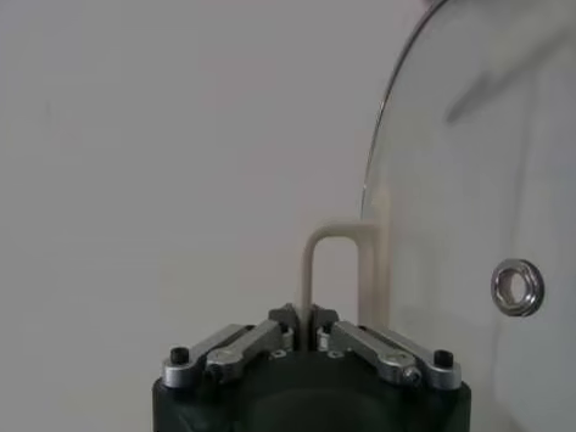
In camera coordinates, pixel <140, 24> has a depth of 19.2 inches.
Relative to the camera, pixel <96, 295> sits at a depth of 18.8 inches.
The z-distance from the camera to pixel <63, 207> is 19.1 inches.
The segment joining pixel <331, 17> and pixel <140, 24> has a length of 9.4 inches.
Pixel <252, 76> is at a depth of 19.5 inches.
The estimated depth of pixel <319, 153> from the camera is 19.7 inches.
